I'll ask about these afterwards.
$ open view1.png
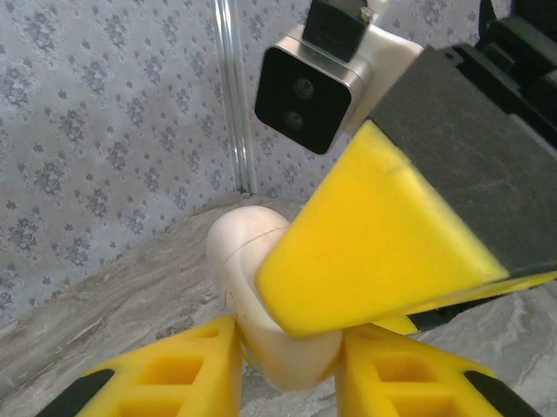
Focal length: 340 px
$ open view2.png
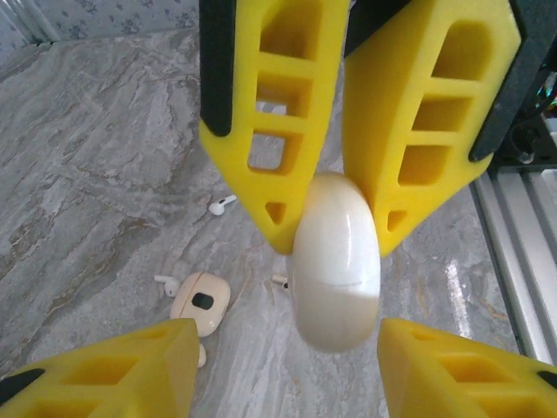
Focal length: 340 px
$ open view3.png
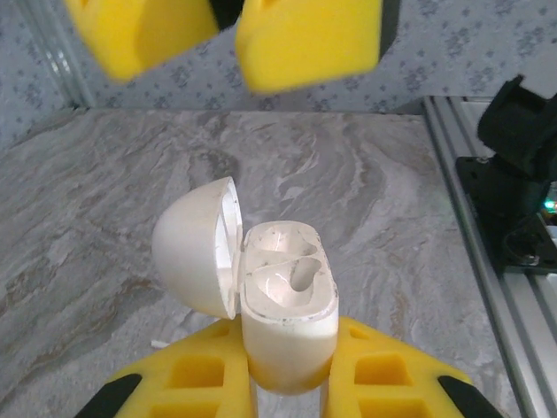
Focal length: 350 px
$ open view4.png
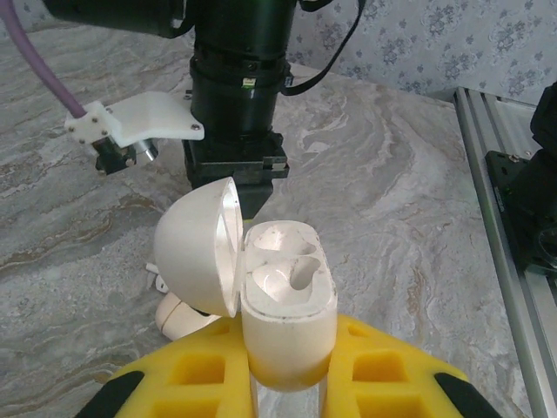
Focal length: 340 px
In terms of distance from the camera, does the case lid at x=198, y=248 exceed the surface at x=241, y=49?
no
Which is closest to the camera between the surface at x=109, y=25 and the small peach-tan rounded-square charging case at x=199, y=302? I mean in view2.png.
the small peach-tan rounded-square charging case at x=199, y=302
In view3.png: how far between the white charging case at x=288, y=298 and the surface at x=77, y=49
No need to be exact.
about 83 cm
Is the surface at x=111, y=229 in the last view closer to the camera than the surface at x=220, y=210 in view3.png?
no
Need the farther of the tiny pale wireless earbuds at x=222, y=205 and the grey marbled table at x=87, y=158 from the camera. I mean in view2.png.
the grey marbled table
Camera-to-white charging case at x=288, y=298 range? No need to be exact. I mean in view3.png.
about 7 cm
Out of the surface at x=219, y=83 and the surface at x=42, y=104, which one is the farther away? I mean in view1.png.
the surface at x=219, y=83
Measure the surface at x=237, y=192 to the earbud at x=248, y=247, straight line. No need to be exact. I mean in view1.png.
about 78 cm
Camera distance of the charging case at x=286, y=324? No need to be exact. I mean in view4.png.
about 6 cm
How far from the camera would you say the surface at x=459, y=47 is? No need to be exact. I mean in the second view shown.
about 7 cm
